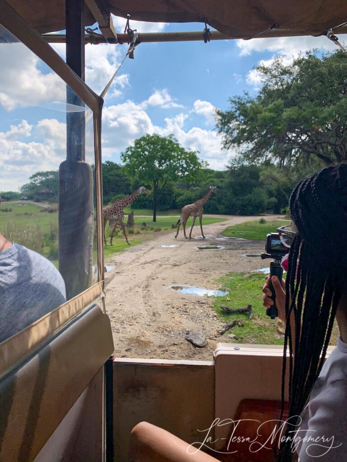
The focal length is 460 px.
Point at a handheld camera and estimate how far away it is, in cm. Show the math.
Position in the image: (274, 265)
Endpoints: (273, 318), (274, 232)
Span in pixels = sqrt((274 - 273)^2 + (318 - 232)^2) = 86 px
Physical span: about 19.1 cm
Distance from the camera = focal length * physical span / span in pixels = 460 * 19.1 / 86 = 102.2 cm
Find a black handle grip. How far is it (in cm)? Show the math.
Position in the image: (279, 274)
Endpoints: (271, 319), (275, 263)
Span in pixels = sqrt((275 - 271)^2 + (319 - 263)^2) = 56 px
Physical span: about 12.4 cm
Distance from the camera = focal length * physical span / span in pixels = 460 * 12.4 / 56 = 101.9 cm
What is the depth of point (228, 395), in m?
1.168
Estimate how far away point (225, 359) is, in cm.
116.5
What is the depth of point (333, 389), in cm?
78.6
